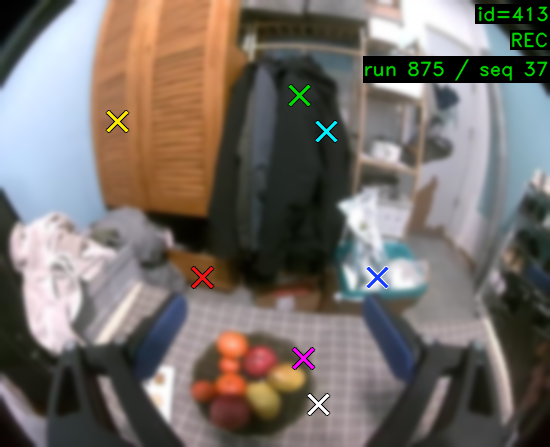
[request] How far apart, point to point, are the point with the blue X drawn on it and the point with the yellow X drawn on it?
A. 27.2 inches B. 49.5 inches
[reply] B.
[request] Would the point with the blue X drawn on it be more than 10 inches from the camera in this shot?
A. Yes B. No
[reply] A.
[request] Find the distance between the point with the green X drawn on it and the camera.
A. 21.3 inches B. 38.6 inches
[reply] A.
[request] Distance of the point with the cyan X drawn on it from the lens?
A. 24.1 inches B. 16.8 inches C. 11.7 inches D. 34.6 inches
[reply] A.
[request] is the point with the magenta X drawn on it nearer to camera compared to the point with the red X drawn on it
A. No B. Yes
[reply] B.
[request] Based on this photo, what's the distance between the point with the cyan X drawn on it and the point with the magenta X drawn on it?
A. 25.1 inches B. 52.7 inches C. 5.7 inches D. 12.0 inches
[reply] A.
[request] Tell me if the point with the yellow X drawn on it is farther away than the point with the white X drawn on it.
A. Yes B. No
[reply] A.
